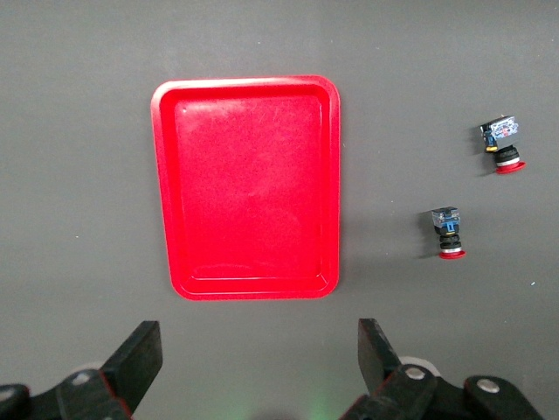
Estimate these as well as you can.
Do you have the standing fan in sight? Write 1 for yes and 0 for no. 0
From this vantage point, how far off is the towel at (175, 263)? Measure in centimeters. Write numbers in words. can't see any towel
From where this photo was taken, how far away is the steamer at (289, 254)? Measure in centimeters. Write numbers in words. not in frame
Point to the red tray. (246, 187)
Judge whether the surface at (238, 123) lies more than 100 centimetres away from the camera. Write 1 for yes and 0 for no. 0
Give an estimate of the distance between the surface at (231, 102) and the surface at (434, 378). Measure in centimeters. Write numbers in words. forty-six centimetres
